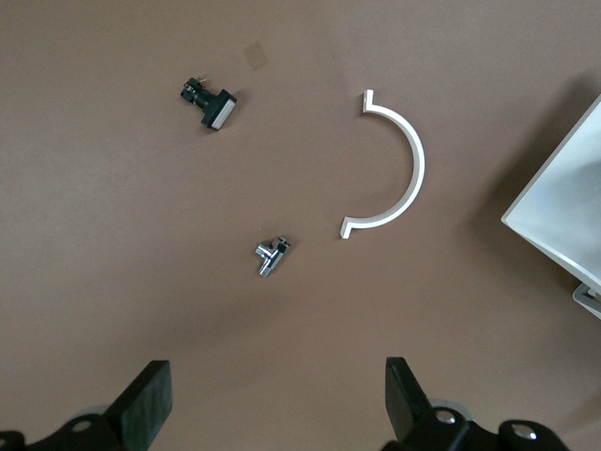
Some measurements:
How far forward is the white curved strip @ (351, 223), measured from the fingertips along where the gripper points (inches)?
13.0 inches
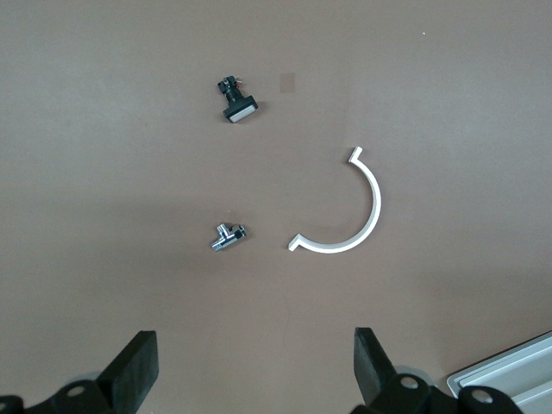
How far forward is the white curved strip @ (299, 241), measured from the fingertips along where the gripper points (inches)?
14.6 inches
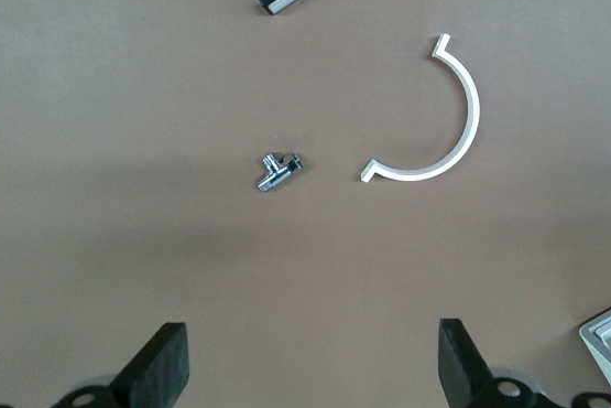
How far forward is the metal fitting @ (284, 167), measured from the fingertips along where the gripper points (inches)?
13.8 inches
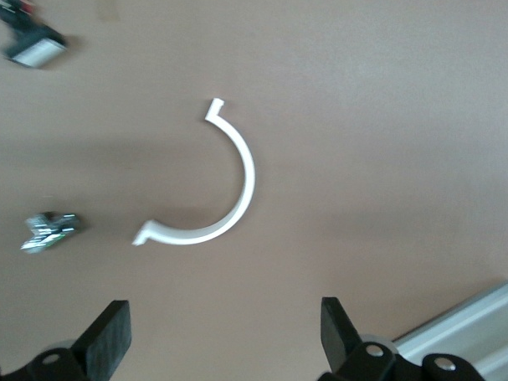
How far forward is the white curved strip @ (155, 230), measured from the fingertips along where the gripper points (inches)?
8.7 inches
